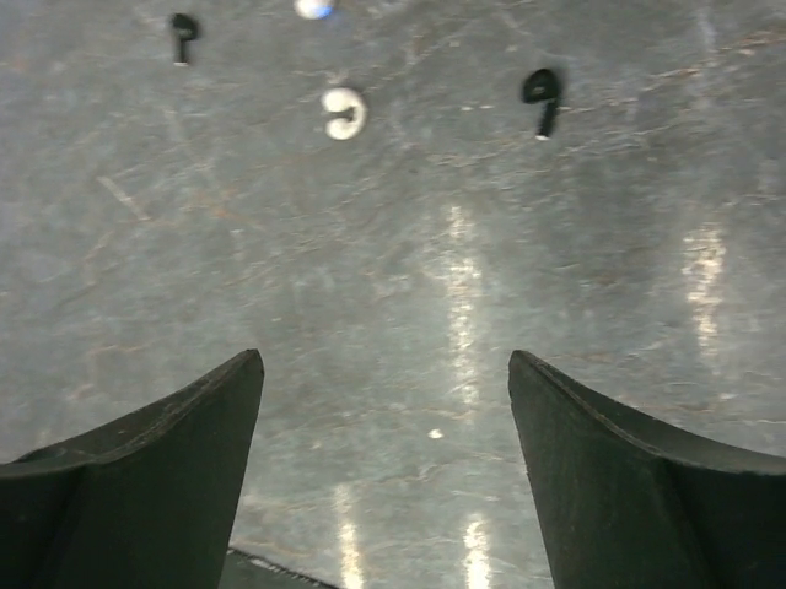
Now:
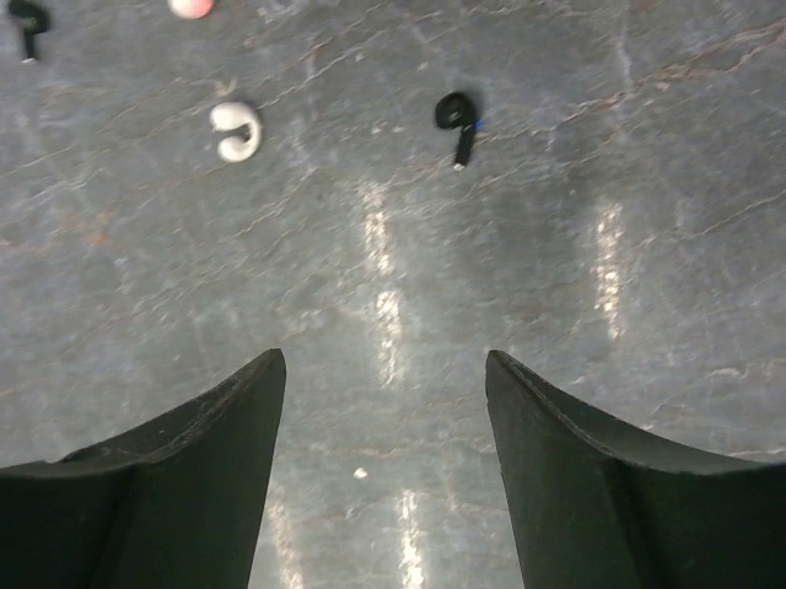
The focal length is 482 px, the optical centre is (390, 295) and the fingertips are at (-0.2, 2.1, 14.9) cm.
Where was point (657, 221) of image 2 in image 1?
[740, 184]
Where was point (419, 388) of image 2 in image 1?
[496, 350]
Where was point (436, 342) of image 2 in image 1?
[514, 306]
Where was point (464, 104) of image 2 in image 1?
[549, 79]
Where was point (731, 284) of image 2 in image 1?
out of view
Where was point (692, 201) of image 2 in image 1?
[776, 164]
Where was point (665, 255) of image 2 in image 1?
[747, 219]
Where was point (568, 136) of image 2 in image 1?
[648, 106]
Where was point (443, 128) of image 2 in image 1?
[528, 102]
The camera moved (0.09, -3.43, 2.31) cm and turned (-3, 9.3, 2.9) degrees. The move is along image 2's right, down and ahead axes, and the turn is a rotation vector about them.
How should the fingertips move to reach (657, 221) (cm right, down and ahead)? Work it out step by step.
Match in image 1: (740, 184)
Lens distortion: small
With the camera's turn undone = (740, 184) rotated by (3, -9.3, -2.9) degrees = (630, 155)
Shift in y = 155 - 221 = -66 px
Pixels from centre = 155 - 295 = -140 px
Depth = (focal length · move down - pixels from centre · move ahead) / shift = (482 · (-3.43) - (-140) · 2.31) / (-66) = (-1653.26 - (-323.4)) / (-66) = -1329.86 / (-66) = 20.1 cm
Right of the camera = (x - centre x) · depth / focal length = (657 - 390) · 20.1 / 482 = 11.1 cm
Down from the camera = (y - centre y) · depth / focal length = (221 - 295) · 20.1 / 482 = -3.1 cm
From the fingertips = (right, down, depth) - fingertips = (11.1, -3.1, 20.1) - (-0.2, 2.1, 14.9) = (11.3, -5.2, 5.2) cm
Would closing now pinch that exact spot? no
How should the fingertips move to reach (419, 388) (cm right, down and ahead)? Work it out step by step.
Match in image 1: (496, 350)
Lens distortion: small
With the camera's turn undone = (496, 350) rotated by (3, -9.3, -2.9) degrees = (418, 320)
Shift in y = 320 - 388 = -68 px
Pixels from centre = 320 - 295 = 25 px
Depth = (focal length · move down - pixels from centre · move ahead) / shift = (482 · (-3.43) - 25 · 2.31) / (-68) = (-1653.26 - 57.75) / (-68) = -1711.01 / (-68) = 25.2 cm
Right of the camera = (x - centre x) · depth / focal length = (419 - 390) · 25.2 / 482 = 1.5 cm
Down from the camera = (y - centre y) · depth / focal length = (388 - 295) · 25.2 / 482 = 4.9 cm
From the fingertips = (right, down, depth) - fingertips = (1.5, 4.9, 25.2) - (-0.2, 2.1, 14.9) = (1.7, 2.8, 10.3) cm
Would closing now pinch that exact spot? no
